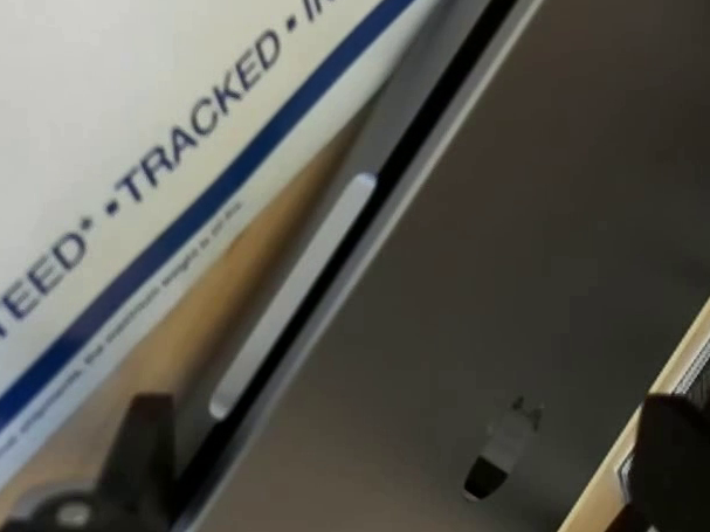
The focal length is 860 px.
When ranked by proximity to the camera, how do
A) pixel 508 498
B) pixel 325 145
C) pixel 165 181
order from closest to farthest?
pixel 165 181 → pixel 325 145 → pixel 508 498

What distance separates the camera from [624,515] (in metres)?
0.43

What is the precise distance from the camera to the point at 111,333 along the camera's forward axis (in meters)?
0.14

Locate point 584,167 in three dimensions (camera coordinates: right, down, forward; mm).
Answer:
(56, -24, 227)

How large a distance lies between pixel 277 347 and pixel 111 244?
0.04 metres

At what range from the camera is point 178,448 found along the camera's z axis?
0.16 metres

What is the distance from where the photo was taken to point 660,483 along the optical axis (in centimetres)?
15.6

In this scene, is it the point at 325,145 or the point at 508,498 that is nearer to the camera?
the point at 325,145

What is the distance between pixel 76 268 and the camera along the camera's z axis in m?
0.13

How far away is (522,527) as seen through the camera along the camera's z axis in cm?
32.8

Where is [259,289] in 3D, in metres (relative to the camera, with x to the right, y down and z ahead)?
(-0.019, 0.005, 0.168)

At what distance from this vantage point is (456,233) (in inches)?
7.51

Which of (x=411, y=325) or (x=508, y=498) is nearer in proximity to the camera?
(x=411, y=325)

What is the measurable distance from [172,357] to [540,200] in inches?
4.06

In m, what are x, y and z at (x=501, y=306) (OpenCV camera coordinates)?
(0.037, 0.011, 0.226)

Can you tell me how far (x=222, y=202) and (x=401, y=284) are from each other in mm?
49

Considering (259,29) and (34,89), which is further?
(259,29)

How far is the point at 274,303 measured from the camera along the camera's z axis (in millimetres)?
164

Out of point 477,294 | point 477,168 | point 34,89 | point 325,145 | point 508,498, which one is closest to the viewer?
point 34,89

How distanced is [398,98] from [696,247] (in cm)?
20.1

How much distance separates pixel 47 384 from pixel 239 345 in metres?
0.04

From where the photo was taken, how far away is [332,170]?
169 mm

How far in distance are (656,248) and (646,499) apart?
154 mm
